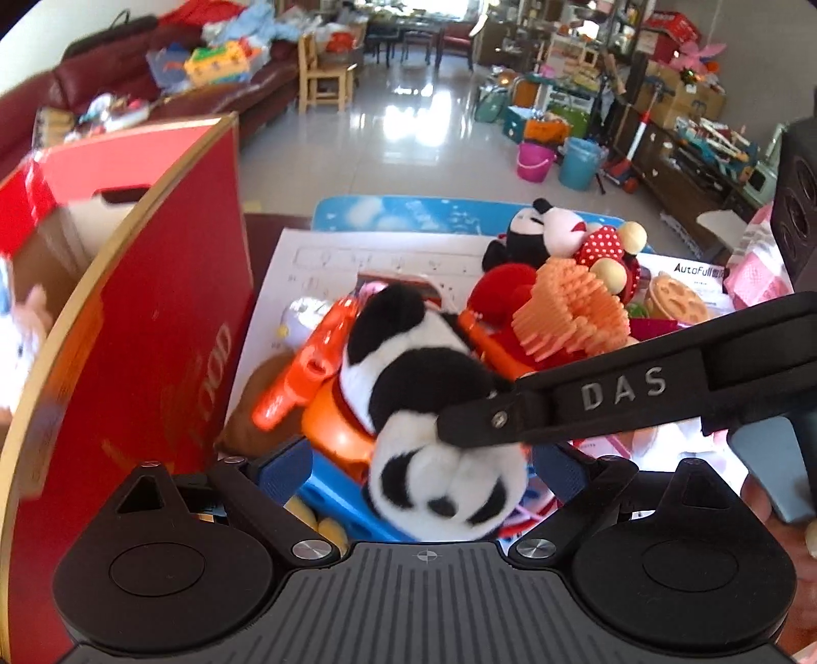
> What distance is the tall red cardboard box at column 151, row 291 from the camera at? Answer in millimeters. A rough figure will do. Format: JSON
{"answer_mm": 172}
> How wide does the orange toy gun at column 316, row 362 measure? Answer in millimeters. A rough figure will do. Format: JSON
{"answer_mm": 28}
